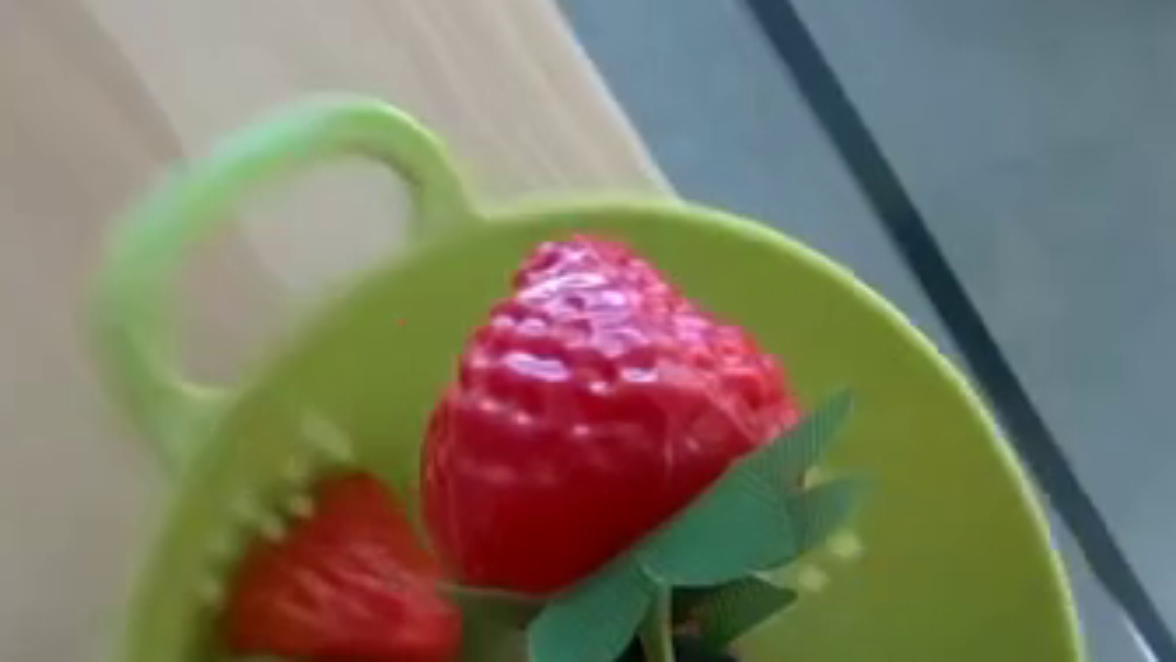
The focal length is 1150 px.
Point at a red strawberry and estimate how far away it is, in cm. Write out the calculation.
Pixel: (617, 390)
Edges: (426, 521), (697, 310)
Size in the image = √((697 - 426)² + (521 - 310)²) = 343 px
Physical size ≈ 3.3 cm
Depth = focal length × physical size / size in the image = 1150 × 3.3 / 343 = 11.1 cm
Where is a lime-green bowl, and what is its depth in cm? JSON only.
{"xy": [929, 646], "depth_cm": 20.3}
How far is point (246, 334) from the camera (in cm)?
20.4
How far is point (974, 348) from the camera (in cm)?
172.9
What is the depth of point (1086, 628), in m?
1.750
